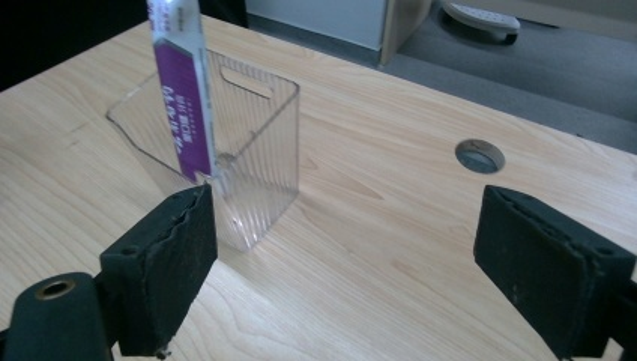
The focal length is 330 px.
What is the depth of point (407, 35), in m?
1.617
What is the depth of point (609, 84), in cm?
136.9
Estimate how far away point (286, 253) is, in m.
0.271
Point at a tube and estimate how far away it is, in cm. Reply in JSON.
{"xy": [182, 91], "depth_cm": 24.7}
